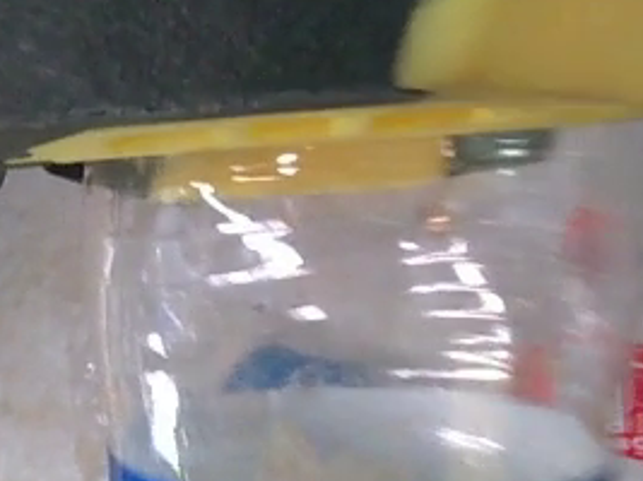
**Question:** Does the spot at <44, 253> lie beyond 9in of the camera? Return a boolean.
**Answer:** true

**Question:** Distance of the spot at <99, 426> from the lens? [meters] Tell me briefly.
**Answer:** The range from the camera to the spot at <99, 426> is 0.435m.

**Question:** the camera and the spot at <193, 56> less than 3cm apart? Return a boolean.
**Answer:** false

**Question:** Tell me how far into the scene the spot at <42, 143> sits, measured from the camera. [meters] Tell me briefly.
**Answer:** The depth of the spot at <42, 143> is 0.071m.

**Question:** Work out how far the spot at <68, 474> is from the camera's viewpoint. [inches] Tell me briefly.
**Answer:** The spot at <68, 474> appears at a camera distance of 16.5in.

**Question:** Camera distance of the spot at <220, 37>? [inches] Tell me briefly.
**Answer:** Looking through the camera, the spot at <220, 37> is about 2.5in away.

